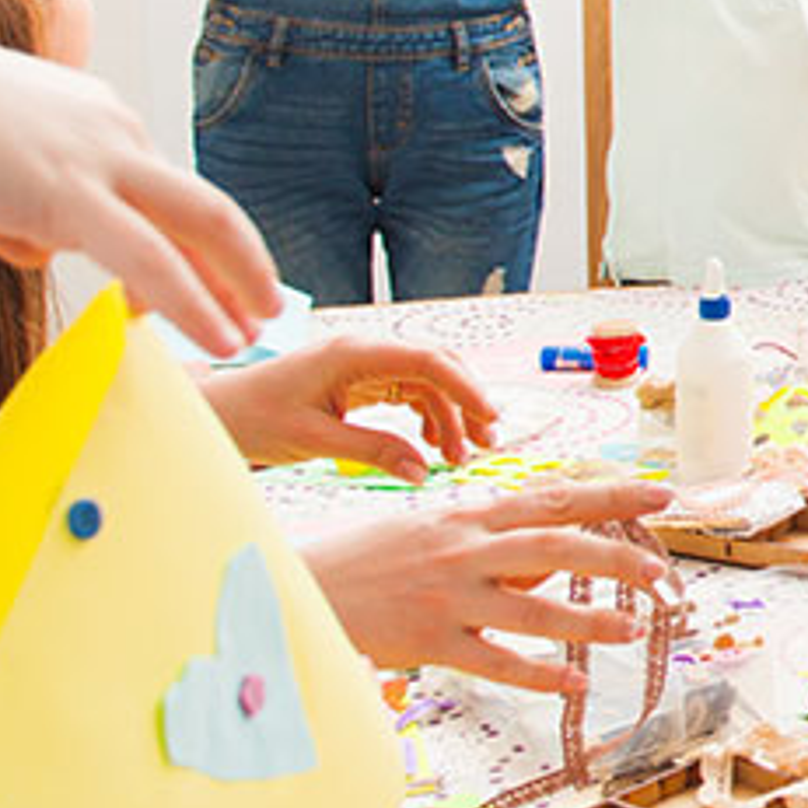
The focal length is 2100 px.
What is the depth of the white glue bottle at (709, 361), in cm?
162.9
